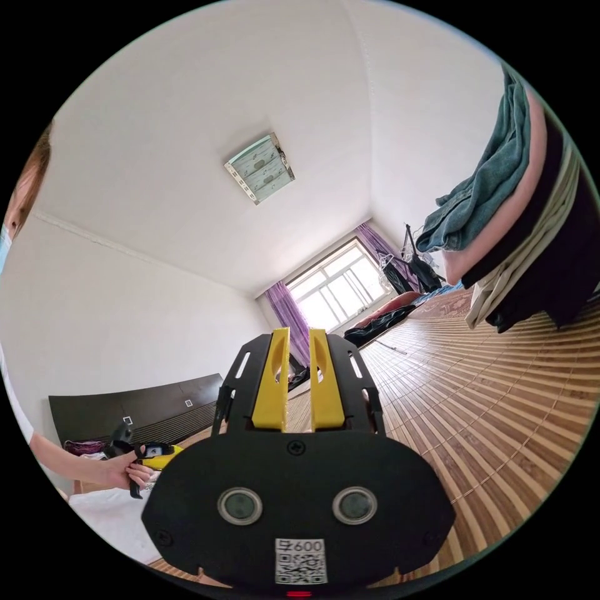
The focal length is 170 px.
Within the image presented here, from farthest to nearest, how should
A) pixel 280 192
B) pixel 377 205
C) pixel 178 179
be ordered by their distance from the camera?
pixel 377 205 → pixel 280 192 → pixel 178 179

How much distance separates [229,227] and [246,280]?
1991mm

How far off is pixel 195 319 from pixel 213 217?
1.833 m

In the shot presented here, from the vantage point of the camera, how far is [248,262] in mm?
4172

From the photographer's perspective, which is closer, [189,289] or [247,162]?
[247,162]

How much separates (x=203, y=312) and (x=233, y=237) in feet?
5.271

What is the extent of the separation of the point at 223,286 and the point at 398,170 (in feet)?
16.167

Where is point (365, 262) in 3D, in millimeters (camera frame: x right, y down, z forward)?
(2307, -1475, 5466)

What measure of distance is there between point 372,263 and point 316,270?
6.180 feet

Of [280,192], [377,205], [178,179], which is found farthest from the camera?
[377,205]

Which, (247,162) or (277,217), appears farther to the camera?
(277,217)

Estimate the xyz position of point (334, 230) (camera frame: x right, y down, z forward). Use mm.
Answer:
(1107, -2275, 4841)

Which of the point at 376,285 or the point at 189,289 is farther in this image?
the point at 376,285

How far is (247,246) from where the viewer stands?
12.001 ft

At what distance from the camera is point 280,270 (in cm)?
526.6

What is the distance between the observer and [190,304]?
2.922 m

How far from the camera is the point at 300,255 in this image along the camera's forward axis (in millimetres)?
5120

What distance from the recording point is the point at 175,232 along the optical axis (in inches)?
92.43

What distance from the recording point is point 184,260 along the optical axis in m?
2.961

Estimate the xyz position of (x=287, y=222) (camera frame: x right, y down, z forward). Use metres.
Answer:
(-0.214, -1.891, 3.637)

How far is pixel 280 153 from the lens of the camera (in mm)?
2022

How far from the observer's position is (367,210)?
4.725 meters

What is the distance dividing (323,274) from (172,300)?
4.527 meters
